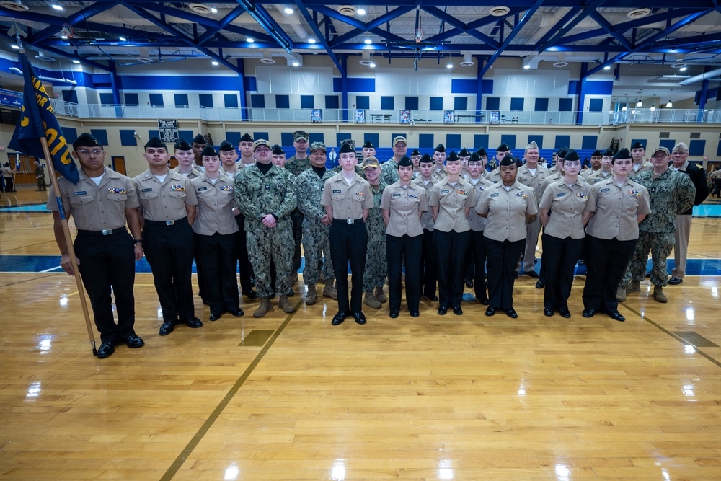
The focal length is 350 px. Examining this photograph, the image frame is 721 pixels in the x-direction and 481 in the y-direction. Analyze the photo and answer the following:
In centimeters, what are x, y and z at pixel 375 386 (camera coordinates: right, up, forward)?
(13, -126, 300)

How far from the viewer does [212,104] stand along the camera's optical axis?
25562mm

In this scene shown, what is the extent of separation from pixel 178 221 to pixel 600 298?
17.0 ft

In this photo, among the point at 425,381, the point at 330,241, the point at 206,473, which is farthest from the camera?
the point at 330,241

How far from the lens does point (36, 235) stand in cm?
959

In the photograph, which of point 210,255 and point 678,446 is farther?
point 210,255

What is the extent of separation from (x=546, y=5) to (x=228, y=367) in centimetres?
1625

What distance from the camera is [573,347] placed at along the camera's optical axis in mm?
3621

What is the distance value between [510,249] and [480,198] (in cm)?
72

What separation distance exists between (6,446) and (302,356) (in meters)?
2.16

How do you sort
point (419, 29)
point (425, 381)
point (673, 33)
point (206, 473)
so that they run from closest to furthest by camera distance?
point (206, 473) < point (425, 381) < point (419, 29) < point (673, 33)

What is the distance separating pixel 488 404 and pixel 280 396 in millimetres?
1676

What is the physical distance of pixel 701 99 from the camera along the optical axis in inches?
1029

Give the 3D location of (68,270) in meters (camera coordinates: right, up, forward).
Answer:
(-2.82, -0.29, 3.36)

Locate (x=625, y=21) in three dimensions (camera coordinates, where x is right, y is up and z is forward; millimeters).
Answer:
(13032, 10781, 17141)

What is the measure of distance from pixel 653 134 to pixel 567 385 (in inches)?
1019

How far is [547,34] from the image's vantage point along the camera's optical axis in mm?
17438

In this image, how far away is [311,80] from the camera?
24.8 metres

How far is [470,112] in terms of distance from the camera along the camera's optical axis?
2211cm

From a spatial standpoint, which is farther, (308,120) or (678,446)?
(308,120)

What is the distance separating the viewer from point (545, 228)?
4.32 meters

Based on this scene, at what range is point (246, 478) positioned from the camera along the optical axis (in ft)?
6.88

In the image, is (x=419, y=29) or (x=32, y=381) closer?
(x=32, y=381)
